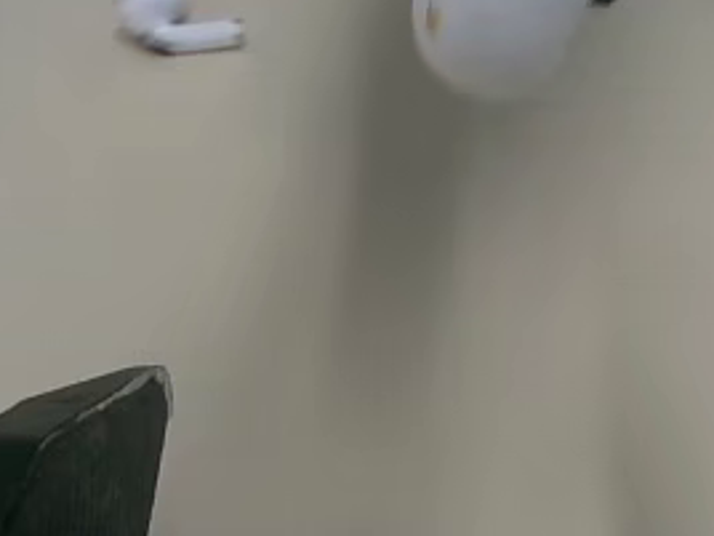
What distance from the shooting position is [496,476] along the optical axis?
0.569ft

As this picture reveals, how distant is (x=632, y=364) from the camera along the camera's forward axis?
7.33 inches

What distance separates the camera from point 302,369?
190mm

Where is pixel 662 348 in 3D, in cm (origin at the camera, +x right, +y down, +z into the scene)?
(5.6, 1.5, 18.8)

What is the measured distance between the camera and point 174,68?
253mm

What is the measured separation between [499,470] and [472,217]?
5.8 cm

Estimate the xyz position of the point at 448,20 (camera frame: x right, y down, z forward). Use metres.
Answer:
(0.009, -0.024, 0.103)

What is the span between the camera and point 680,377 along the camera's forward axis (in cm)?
18.3

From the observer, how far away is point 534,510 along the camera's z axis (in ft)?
0.555

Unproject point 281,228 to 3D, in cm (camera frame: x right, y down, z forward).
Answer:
(-1.5, -0.8, 21.4)

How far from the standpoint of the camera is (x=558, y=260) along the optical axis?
20.3cm

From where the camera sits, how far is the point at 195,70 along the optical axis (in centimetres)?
25.1

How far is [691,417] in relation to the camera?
0.582 feet
